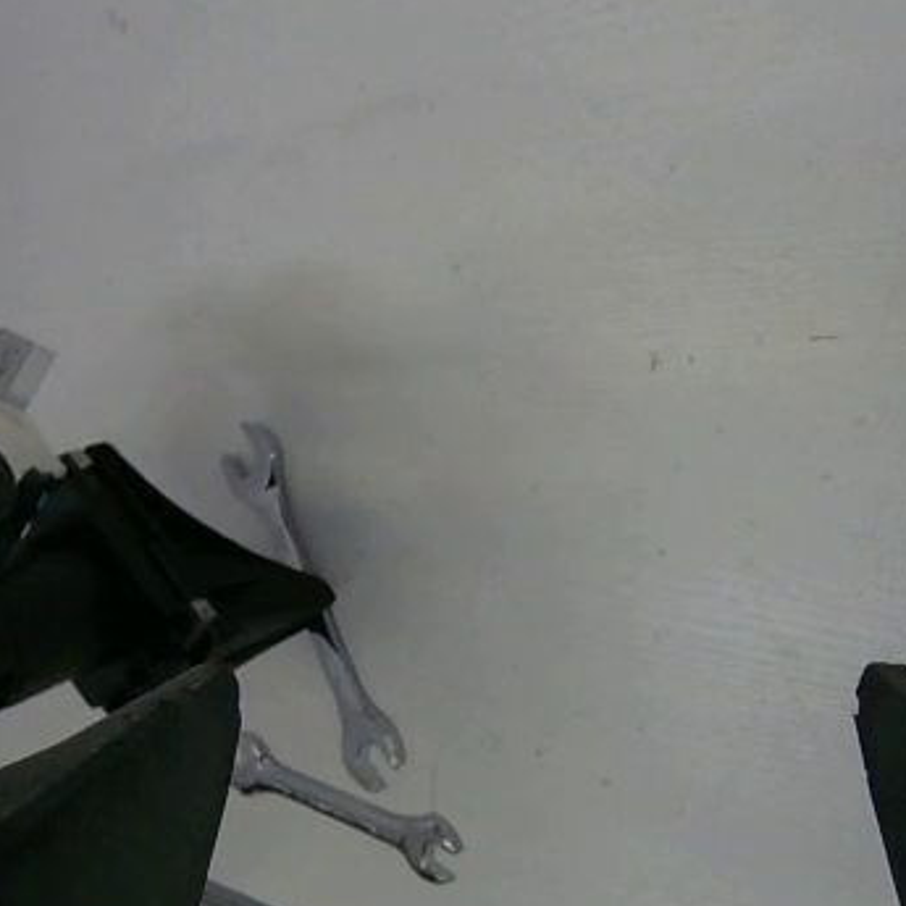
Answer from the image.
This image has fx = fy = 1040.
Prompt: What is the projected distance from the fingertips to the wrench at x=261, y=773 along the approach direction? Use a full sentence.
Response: In the pointing direction, the distance still to close between the jaws and the wrench at x=261, y=773 is 169 millimetres.

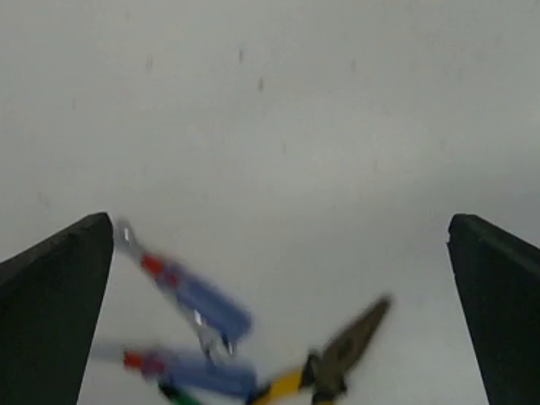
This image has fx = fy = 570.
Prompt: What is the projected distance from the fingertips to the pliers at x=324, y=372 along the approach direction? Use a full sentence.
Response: In the pointing direction, the distance still to close between the jaws and the pliers at x=324, y=372 is 47 millimetres.

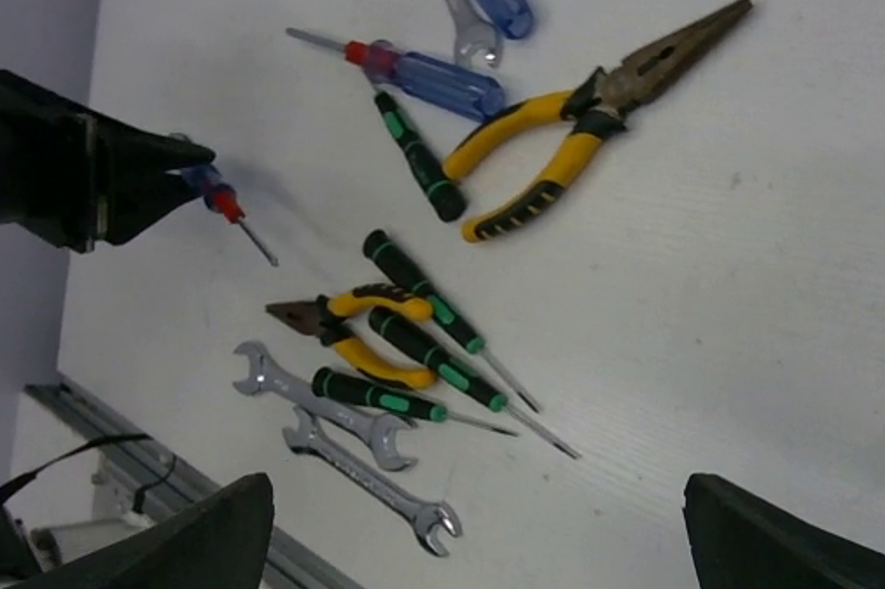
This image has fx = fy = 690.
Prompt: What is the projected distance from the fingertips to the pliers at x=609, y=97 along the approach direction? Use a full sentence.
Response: In the pointing direction, the distance still to close between the jaws and the pliers at x=609, y=97 is 216 millimetres.

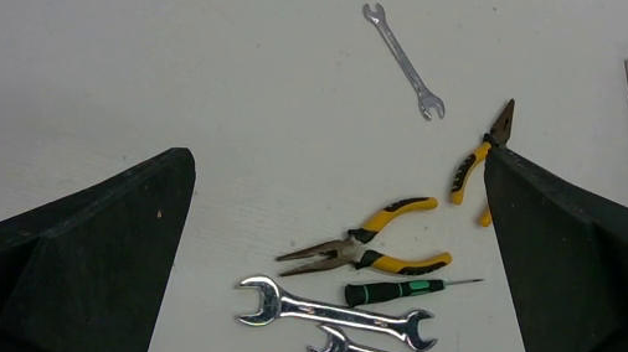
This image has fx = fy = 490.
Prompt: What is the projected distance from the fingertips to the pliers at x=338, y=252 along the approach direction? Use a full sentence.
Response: In the pointing direction, the distance still to close between the jaws and the pliers at x=338, y=252 is 83 millimetres.

